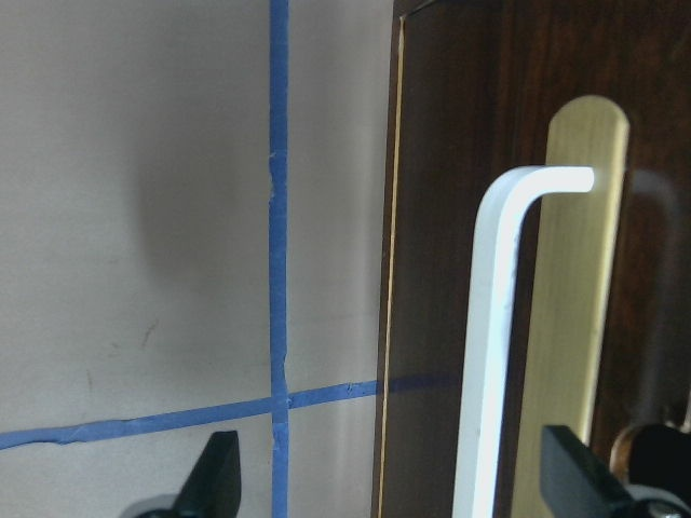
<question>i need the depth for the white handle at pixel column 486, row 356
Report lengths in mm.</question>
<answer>148mm, roughly.</answer>
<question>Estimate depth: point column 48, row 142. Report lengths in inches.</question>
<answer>Somewhere near 9in.</answer>
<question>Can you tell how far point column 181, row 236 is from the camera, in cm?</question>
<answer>27cm or so.</answer>
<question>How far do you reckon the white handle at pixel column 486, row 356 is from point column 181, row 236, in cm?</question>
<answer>roughly 18cm</answer>
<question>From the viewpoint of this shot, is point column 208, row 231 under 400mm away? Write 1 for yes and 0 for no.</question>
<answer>1</answer>
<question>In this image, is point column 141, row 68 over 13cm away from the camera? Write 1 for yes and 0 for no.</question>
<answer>1</answer>
